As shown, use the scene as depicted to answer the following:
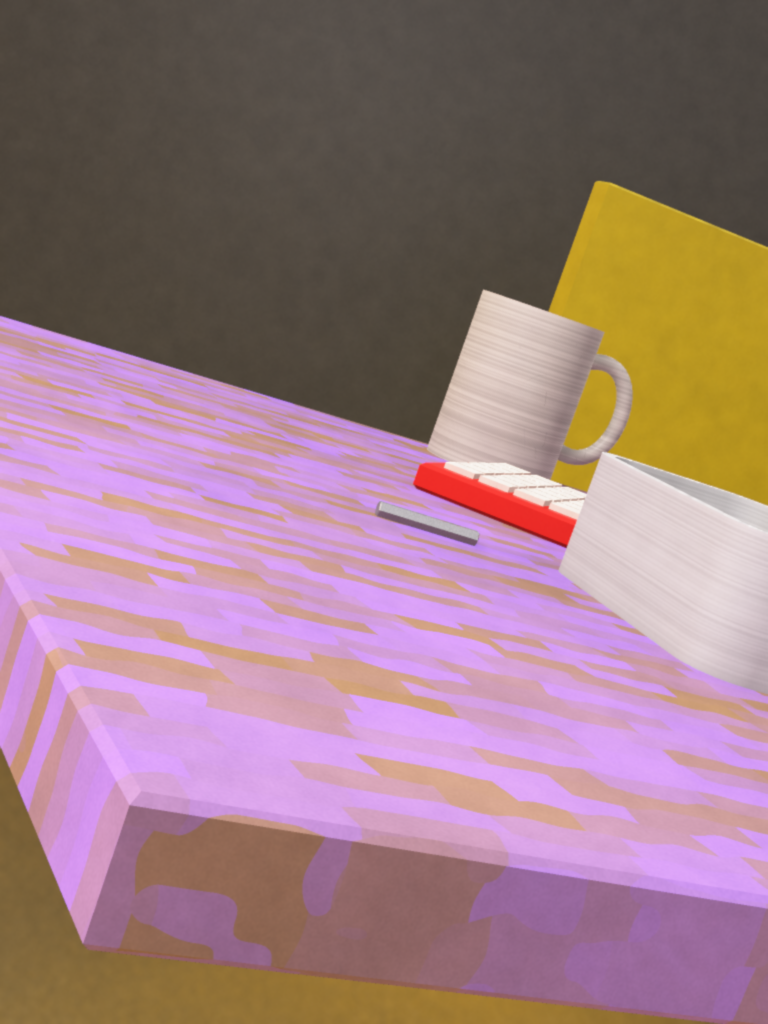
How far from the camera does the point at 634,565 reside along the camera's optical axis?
2.005ft

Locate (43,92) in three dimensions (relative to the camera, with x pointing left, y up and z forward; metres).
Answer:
(0.917, 1.130, 4.224)

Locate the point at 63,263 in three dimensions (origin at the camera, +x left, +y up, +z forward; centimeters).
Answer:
(87.6, 67.9, 428.8)

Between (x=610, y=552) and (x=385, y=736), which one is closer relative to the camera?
(x=385, y=736)

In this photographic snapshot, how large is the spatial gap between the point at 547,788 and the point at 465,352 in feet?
2.093

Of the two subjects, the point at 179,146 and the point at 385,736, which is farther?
the point at 179,146

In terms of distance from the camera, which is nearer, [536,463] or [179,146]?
[536,463]

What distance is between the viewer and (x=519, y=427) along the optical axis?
946 millimetres

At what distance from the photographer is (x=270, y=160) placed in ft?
13.894

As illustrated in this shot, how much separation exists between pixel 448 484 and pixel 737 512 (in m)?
0.146

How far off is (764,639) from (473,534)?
148mm

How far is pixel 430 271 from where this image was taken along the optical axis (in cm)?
426.7

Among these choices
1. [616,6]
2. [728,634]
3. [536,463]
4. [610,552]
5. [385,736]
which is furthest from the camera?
[616,6]

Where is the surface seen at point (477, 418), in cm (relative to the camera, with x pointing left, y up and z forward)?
(-5.7, 5.7, 94.9)

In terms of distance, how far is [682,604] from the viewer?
0.570 meters

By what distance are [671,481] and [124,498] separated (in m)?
0.278

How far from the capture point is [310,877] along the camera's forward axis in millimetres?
280

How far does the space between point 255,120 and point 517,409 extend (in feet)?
11.320

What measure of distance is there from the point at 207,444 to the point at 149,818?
427mm

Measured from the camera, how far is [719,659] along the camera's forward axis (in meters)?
0.553

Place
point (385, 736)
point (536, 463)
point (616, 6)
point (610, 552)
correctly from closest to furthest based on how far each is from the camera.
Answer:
point (385, 736), point (610, 552), point (536, 463), point (616, 6)

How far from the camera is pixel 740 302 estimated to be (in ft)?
9.377

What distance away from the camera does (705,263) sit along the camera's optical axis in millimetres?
2807
